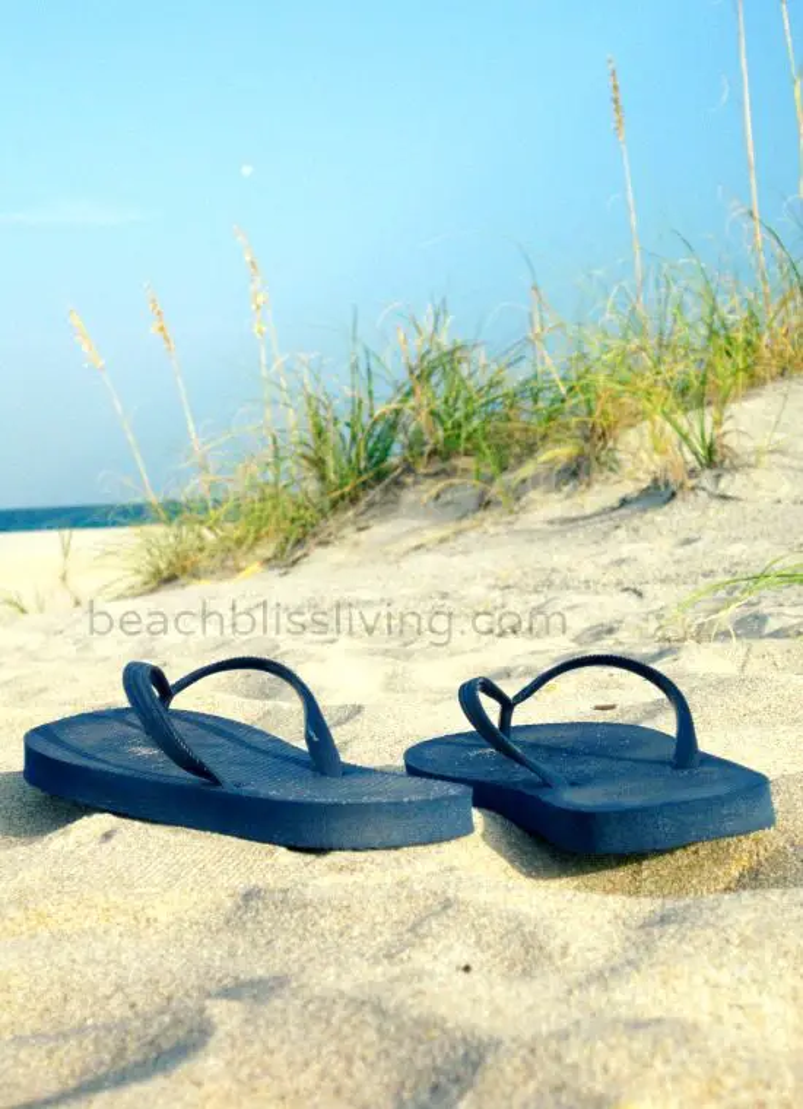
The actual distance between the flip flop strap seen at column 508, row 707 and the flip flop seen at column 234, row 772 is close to 0.160 meters.
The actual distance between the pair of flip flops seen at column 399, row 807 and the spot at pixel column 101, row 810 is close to 0.169 meters.
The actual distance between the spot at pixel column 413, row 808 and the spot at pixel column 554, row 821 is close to 0.067 meters.
